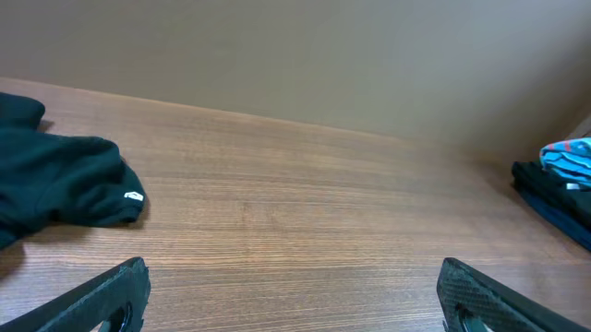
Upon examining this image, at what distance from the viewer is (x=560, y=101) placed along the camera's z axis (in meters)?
0.763

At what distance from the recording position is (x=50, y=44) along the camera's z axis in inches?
18.39

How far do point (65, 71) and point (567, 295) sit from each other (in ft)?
2.694

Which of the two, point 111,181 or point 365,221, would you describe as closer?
point 111,181

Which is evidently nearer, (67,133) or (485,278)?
(485,278)

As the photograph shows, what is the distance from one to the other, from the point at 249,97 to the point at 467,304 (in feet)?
1.819

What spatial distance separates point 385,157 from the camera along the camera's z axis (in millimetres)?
612

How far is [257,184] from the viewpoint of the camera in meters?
0.420

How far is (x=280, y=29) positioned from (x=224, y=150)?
9.34 inches

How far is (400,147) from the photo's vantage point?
683 millimetres

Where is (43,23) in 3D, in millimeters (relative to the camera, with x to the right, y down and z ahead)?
(-382, -217, 449)

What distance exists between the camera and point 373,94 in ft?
2.107

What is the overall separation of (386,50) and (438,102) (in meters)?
0.199

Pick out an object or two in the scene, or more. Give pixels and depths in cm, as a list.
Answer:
- shirt (568, 154): 57.6 cm
- black garment (55, 180): 28.0 cm

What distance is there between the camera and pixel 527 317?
0.198ft

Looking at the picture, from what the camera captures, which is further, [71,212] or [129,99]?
[129,99]

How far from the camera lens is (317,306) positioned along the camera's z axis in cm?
28.2

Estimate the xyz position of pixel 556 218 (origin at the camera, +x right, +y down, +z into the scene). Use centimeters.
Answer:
(48.8, 9.6, 55.6)
